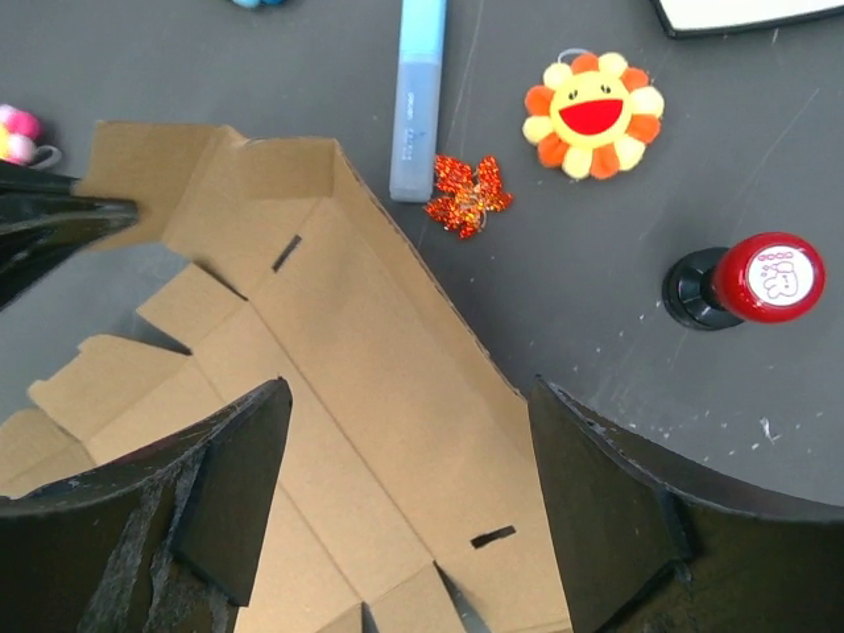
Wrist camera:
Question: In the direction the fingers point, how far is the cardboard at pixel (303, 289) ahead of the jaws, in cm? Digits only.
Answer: 11

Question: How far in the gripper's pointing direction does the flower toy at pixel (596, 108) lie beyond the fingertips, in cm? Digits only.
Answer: 17

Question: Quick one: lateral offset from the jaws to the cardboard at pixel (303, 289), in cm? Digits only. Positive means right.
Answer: -6

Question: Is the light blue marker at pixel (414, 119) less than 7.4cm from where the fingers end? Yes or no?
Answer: no

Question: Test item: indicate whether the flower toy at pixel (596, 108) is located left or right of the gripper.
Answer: right

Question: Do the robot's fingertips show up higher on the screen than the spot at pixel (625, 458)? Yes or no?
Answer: yes

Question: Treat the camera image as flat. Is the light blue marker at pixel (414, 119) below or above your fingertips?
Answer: above

